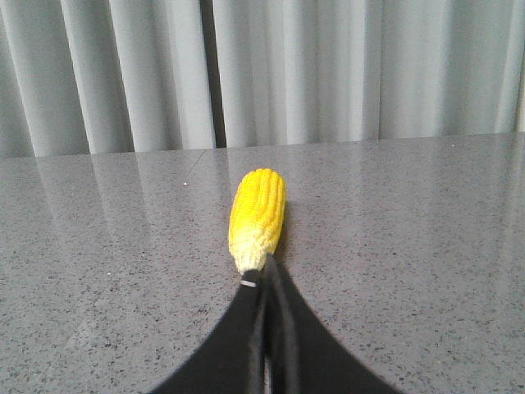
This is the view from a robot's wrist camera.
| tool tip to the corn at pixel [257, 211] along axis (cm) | 21.4 |
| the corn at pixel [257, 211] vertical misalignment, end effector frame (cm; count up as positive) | -6.8 |
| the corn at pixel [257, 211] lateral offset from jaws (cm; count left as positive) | +0.6 |
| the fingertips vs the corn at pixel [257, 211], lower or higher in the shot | lower |
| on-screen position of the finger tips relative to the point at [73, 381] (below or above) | above |
